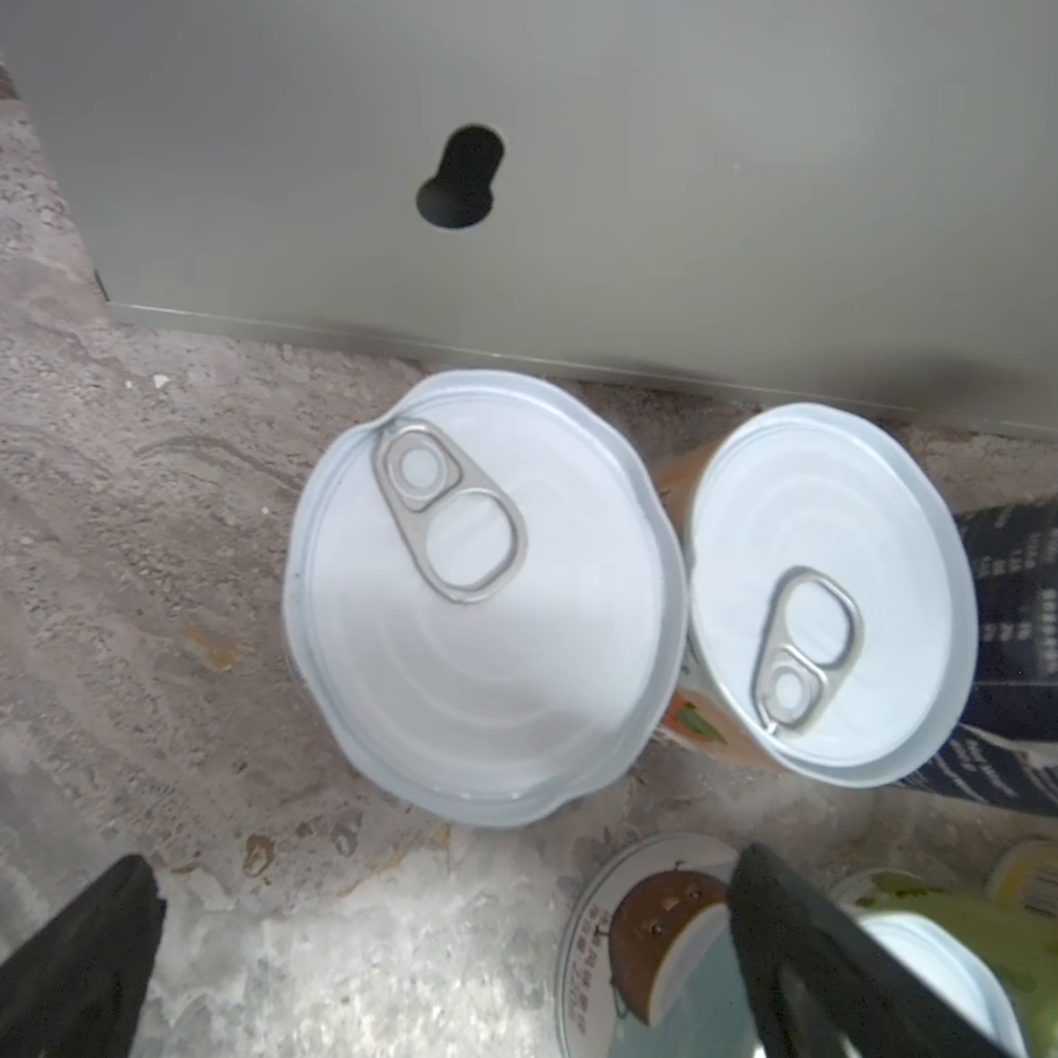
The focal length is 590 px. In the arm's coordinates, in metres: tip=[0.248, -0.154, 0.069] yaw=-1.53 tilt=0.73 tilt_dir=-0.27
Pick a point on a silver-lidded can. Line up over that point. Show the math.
Silver-lidded can: pixel (486, 592)
Going straight down, the gripper lands at: (373, 813)
Offset right in the picture: about 0.009 m
Offset up in the picture: about 0.045 m
Picture right, in the arm's axes = (cos(yaw), sin(yaw)) = (cos(-1.53), sin(-1.53)) = (0.041, -0.999)
Picture up, in the arm's axes = (-sin(yaw), cos(yaw)) = (0.999, 0.041)
Move = offset right * picture right + offset up * picture up = 0.009 * (0.041, -0.999) + 0.045 * (0.999, 0.041) = (0.045, -0.007) m
New position = tip + move = (0.248, -0.154) + (0.045, -0.007) = (0.293, -0.161) m
Distance to move = sqrt(0.045^2 + (-0.007)^2) = 0.046 m
Lined up already (within 0.02 m)? 0.046 >= 0.02, so no
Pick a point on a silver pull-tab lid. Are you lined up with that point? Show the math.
Silver pull-tab lid: pixel (427, 472)
Going straight down, the gripper lands at: (373, 813)
Offset right in the picture: about -0.002 m
Offset up in the picture: about 0.064 m
Picture right, in the arm's axes = (cos(yaw), sin(yaw)) = (cos(-1.53), sin(-1.53)) = (0.041, -0.999)
Picture up, in the arm's axes = (-sin(yaw), cos(yaw)) = (0.999, 0.041)
Move = offset right * picture right + offset up * picture up = -0.002 * (0.041, -0.999) + 0.064 * (0.999, 0.041) = (0.064, 0.005) m
New position = tip + move = (0.248, -0.154) + (0.064, 0.005) = (0.312, -0.149) m
Distance to move = sqrt(0.064^2 + 0.005^2) = 0.064 m
Lined up (within 0.02 m)? 0.064 >= 0.02, so no
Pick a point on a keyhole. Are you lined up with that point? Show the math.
Keyhole: pixel (456, 200)
Going straight down, the gripper lands at: (373, 813)
Offset right in the picture: about 0.005 m
Offset up in the picture: about 0.125 m
Picture right, in the arm's axes = (cos(yaw), sin(yaw)) = (cos(-1.53), sin(-1.53)) = (0.041, -0.999)
Picture up, in the arm's axes = (-sin(yaw), cos(yaw)) = (0.999, 0.041)
Move = offset right * picture right + offset up * picture up = 0.005 * (0.041, -0.999) + 0.125 * (0.999, 0.041) = (0.125, 0.000) m
New position = tip + move = (0.248, -0.154) + (0.125, 0.000) = (0.373, -0.154) m
Distance to move = sqrt(0.125^2 + 0.000^2) = 0.125 m
Lined up (within 0.02 m)? 0.125 >= 0.02, so no
